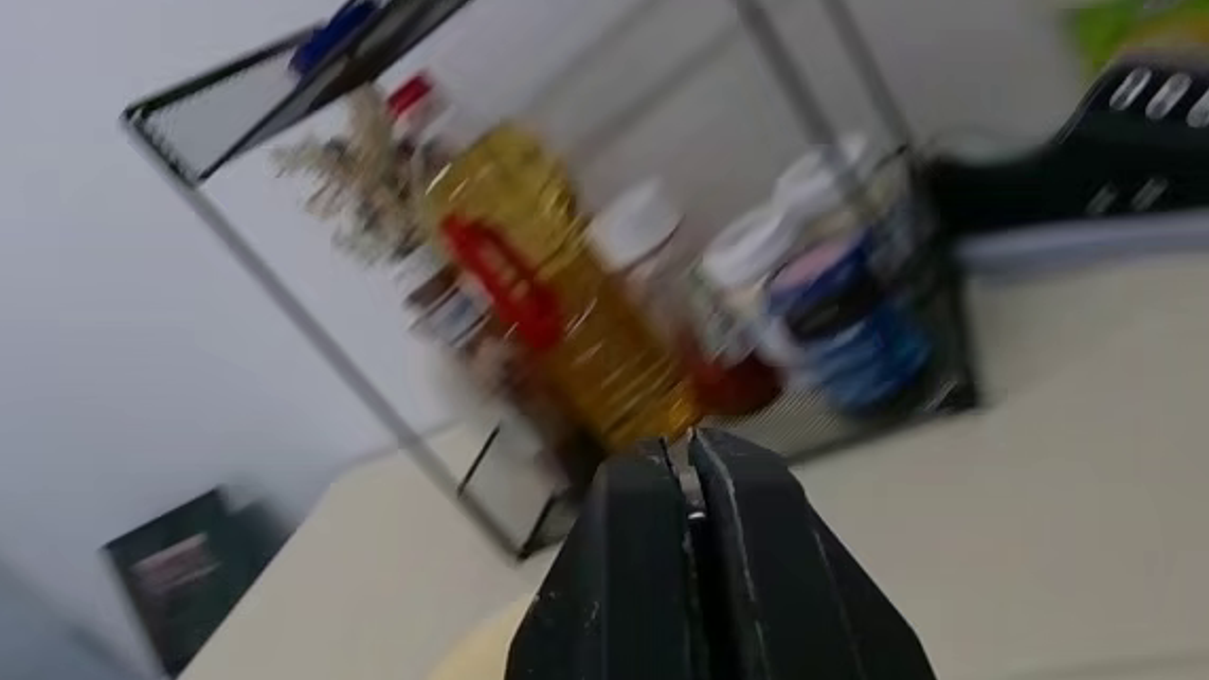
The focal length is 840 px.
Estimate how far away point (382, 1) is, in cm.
38.9
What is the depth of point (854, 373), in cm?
42.0
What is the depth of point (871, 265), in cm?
39.8
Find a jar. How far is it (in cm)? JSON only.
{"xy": [636, 238], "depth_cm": 48.5}
